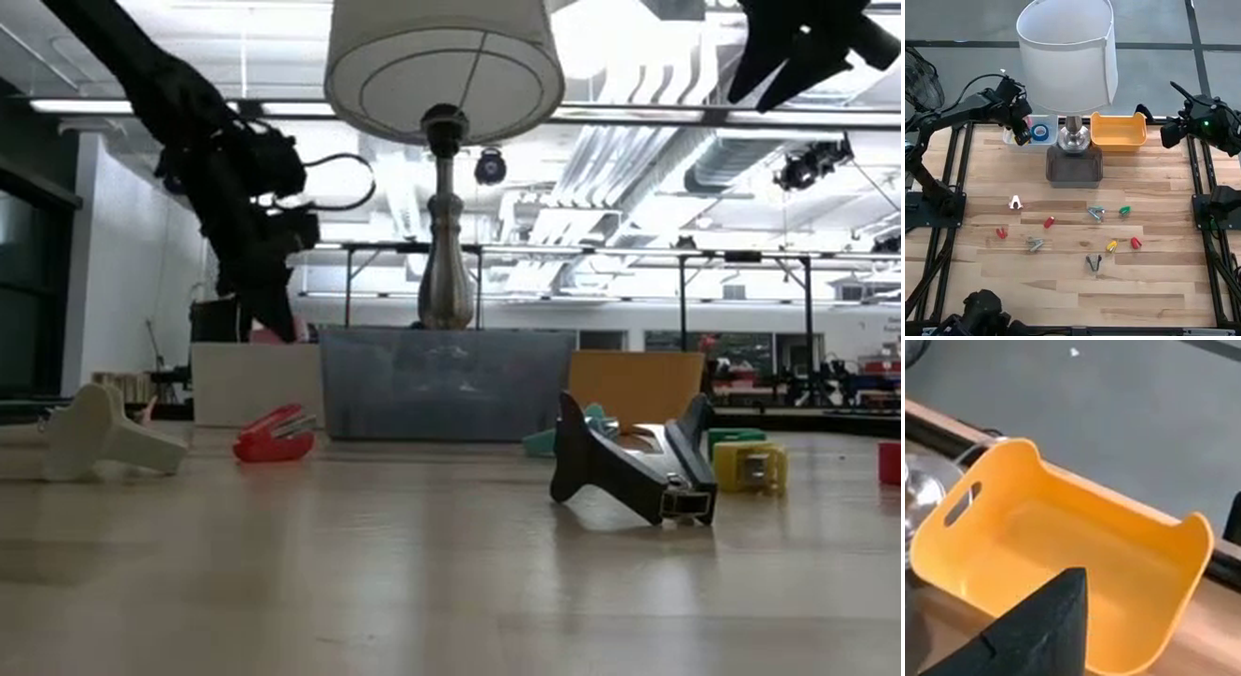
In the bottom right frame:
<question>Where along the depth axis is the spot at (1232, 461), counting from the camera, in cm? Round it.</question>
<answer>Approx. 161 centimetres</answer>
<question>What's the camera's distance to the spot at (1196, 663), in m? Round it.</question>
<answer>Approx. 0.41 metres</answer>
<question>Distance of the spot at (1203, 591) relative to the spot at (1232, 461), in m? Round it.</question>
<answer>Approx. 1.25 metres</answer>
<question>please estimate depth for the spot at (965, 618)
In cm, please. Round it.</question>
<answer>Approx. 45 centimetres</answer>
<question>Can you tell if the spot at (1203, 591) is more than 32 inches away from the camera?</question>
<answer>No</answer>
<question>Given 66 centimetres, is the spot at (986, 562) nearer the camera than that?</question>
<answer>Yes</answer>
